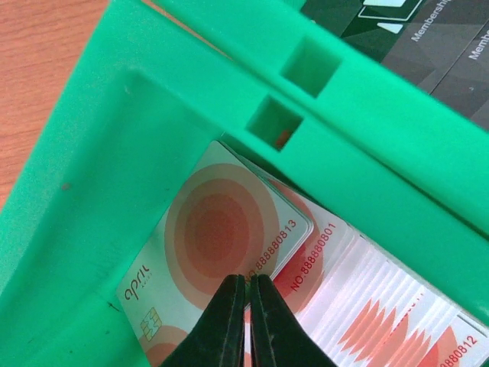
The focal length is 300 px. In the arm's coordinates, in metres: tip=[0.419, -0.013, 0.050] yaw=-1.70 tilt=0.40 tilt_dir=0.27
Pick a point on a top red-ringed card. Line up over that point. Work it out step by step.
Top red-ringed card: at (221, 230)
Where the gripper would land: (246, 293)
Offset right in the image ≈ -0.010 m
Offset up in the image ≈ 0.018 m
Image right, in the arm's axes = (cos(yaw), sin(yaw)) = (cos(-1.70), sin(-1.70)) = (-0.129, -0.992)
Image up, in the arm's axes = (-sin(yaw), cos(yaw)) = (0.992, -0.129)
Move = offset right × image right + offset up × image up = -0.010 × (-0.129, -0.992) + 0.018 × (0.992, -0.129) = (0.019, 0.008) m
Goal = tip + move = (0.419, -0.013) + (0.019, 0.008) = (0.438, -0.005) m
Length of the move = √(0.019² + 0.008²) = 0.021 m
Lined up to begin with (within 0.02 m)? 0.021 ≥ 0.02, so no
